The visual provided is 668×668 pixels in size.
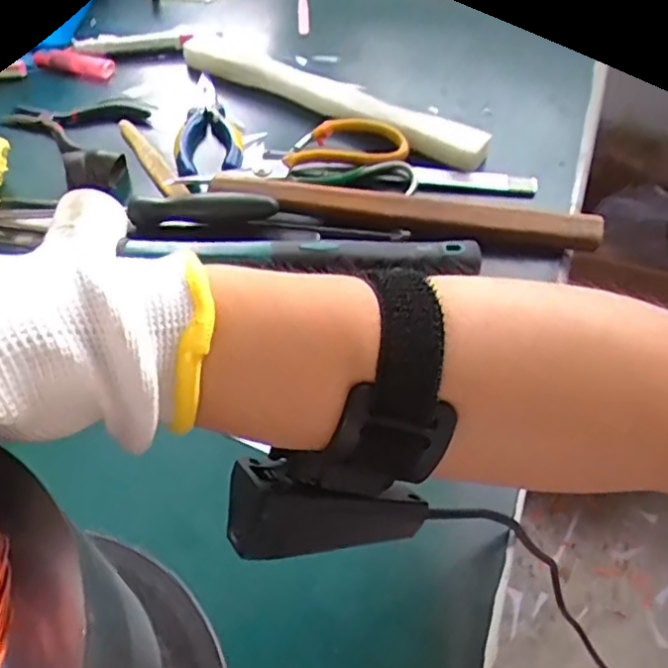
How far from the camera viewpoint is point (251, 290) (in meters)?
0.173

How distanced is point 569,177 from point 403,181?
0.132 metres

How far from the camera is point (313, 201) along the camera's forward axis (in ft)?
1.518

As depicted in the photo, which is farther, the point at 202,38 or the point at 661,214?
the point at 661,214

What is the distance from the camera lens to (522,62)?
20.44 inches

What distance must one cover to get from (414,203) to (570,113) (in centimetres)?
19.9

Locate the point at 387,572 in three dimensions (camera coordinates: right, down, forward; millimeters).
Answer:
(27, 120, 316)

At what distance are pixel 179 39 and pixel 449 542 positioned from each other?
53.4 cm

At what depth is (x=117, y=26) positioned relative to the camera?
656 mm

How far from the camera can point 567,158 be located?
51.3 centimetres

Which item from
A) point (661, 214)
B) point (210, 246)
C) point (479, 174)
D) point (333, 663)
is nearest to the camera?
point (333, 663)

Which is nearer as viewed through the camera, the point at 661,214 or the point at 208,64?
the point at 208,64

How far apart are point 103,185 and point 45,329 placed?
1.224 ft

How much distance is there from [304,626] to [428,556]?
7.1 cm

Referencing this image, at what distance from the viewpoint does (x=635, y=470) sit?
22.2 cm

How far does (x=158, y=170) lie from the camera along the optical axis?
0.499m

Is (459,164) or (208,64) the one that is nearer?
(459,164)

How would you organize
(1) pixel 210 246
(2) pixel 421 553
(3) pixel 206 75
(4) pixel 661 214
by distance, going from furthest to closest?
(4) pixel 661 214
(3) pixel 206 75
(1) pixel 210 246
(2) pixel 421 553

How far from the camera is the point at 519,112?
566mm

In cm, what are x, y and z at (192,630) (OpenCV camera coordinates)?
(-6.4, 13.4, 28.3)

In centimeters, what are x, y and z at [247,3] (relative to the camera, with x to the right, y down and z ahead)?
(-9.3, -35.3, 67.2)

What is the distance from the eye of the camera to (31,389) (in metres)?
0.150

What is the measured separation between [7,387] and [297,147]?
1.287 ft
